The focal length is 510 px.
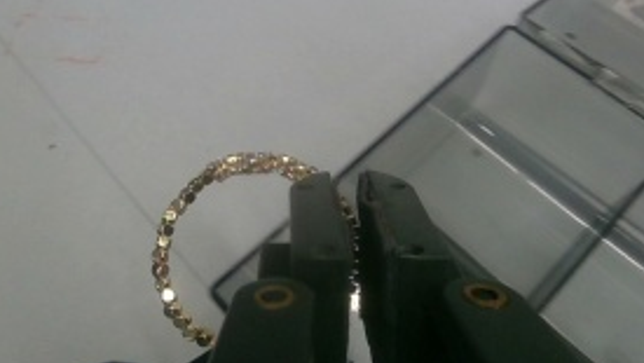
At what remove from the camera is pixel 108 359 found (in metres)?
0.157

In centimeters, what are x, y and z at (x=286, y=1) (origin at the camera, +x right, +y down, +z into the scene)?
(-1.6, -8.0, 22.5)

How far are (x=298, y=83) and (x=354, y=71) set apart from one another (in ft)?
0.077

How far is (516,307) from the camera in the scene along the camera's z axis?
68 mm

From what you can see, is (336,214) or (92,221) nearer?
(336,214)

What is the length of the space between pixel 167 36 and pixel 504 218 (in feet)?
0.505

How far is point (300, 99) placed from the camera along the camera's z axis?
20.1cm

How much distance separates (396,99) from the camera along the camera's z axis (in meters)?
0.202

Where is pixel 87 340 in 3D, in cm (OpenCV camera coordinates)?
(-7.6, 5.1, 16.0)

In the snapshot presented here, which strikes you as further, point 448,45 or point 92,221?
point 448,45

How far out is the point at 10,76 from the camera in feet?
0.677

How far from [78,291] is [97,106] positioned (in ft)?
0.246

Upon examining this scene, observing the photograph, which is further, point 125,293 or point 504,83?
point 504,83

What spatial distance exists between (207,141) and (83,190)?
0.049 metres

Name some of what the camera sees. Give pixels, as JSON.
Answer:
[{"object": "clear plastic box", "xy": [556, 200]}, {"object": "gold beaded hoop", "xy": [186, 223]}]

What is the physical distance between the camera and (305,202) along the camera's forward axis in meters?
0.093

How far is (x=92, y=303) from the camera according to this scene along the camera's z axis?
0.165 m

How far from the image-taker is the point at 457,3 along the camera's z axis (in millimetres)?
224
